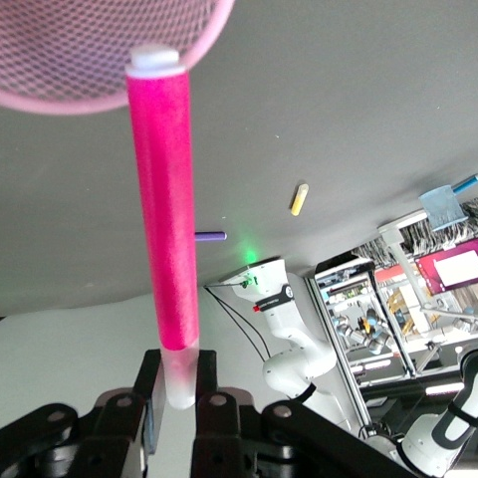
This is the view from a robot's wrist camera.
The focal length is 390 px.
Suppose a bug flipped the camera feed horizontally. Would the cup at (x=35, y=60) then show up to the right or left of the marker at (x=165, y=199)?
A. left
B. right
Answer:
B
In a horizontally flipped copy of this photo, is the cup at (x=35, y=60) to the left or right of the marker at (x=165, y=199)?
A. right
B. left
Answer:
A
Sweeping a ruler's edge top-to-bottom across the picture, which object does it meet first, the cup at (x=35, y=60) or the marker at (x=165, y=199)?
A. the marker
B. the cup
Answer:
B
